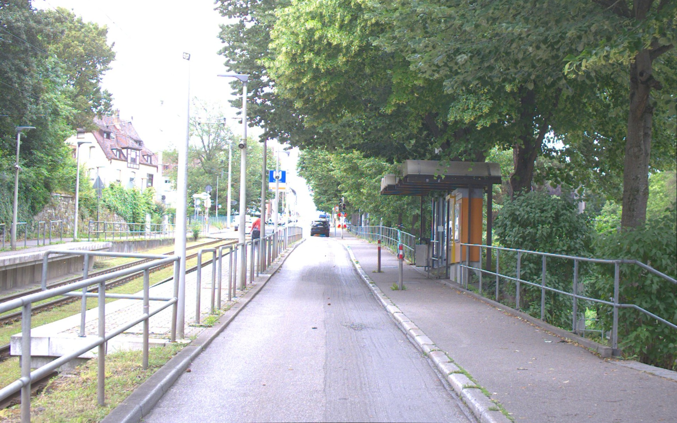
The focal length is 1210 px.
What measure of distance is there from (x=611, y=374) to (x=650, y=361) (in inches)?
91.8

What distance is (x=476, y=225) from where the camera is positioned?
25835mm

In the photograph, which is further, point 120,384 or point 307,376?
point 307,376

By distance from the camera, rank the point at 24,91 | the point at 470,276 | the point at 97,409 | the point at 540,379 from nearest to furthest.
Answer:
the point at 97,409
the point at 540,379
the point at 470,276
the point at 24,91

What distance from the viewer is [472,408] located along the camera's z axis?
9091mm

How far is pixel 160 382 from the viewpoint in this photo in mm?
9954

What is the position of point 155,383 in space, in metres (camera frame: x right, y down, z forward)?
(-1.51, 1.46, 10.06)

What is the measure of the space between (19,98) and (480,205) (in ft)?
79.0

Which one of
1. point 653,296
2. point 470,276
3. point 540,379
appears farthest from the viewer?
point 470,276

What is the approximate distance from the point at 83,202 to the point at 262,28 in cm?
3276

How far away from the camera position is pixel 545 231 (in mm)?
20222

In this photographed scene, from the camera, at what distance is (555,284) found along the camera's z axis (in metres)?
19.9

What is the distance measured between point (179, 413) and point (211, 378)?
1.94 meters

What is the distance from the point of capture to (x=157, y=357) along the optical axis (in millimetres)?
11858

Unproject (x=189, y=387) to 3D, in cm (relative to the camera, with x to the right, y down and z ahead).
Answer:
(-124, 151, 1023)

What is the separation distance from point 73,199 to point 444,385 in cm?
5165

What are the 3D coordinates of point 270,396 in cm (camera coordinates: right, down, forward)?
(-52, 150, 968)

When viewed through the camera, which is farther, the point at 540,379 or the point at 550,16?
the point at 550,16

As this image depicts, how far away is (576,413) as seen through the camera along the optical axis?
8.28 meters

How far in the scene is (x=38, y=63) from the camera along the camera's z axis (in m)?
45.1

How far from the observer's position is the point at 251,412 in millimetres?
8929

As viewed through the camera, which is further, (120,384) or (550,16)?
(550,16)

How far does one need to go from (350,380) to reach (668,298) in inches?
163
